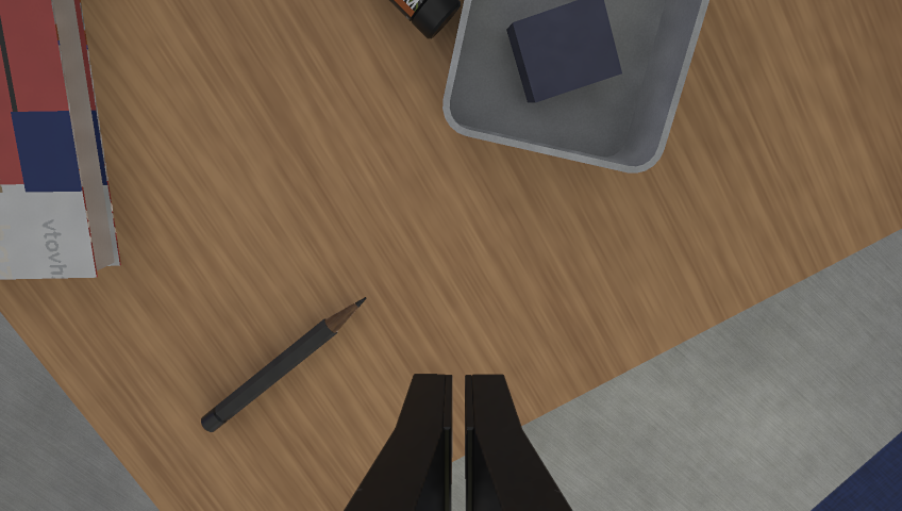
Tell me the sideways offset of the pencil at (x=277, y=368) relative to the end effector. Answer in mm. left by 78
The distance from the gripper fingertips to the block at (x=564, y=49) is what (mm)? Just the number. 133
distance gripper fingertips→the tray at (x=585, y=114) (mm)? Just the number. 138
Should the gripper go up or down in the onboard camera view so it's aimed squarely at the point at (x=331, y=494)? down
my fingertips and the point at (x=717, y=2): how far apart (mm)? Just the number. 188
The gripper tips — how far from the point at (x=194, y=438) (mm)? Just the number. 173
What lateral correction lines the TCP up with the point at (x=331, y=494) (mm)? left by 59
